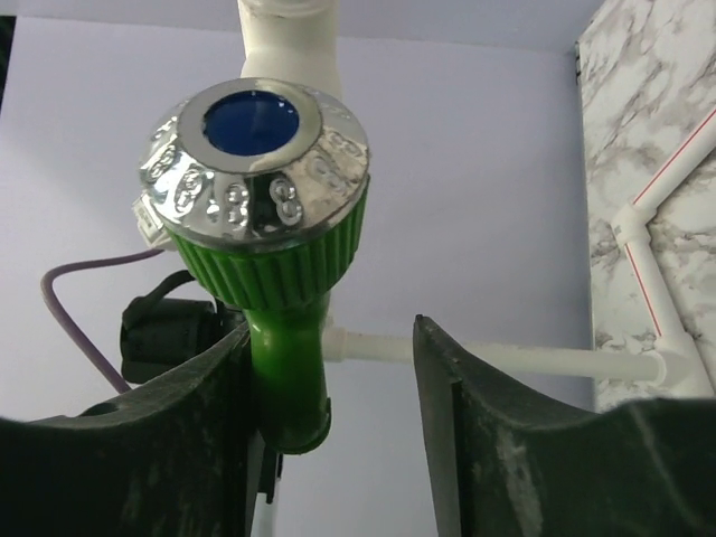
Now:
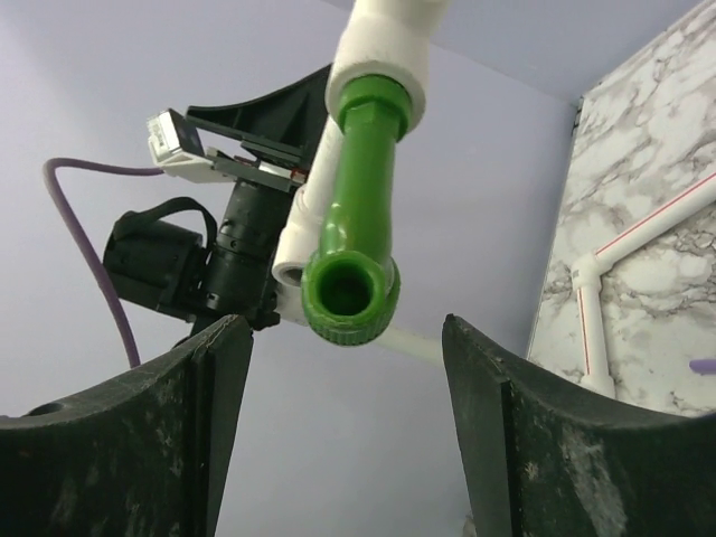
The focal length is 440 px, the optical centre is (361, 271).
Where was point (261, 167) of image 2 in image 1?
moved
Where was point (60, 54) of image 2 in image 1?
[66, 162]
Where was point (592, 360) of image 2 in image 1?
[660, 319]
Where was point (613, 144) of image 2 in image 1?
[622, 82]
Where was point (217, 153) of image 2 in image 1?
moved
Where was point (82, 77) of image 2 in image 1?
[88, 177]
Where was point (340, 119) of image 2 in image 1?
moved
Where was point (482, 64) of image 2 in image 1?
[462, 43]
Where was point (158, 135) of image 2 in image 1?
[144, 218]
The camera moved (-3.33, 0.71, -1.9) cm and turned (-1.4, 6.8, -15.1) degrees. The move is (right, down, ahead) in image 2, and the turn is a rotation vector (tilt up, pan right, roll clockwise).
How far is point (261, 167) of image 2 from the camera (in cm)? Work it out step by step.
In image 1: it moved, so can't triangulate
Depth ≈ 33.4 cm
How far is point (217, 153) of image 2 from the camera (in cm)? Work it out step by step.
In image 1: it moved, so can't triangulate
Depth ≈ 34.2 cm
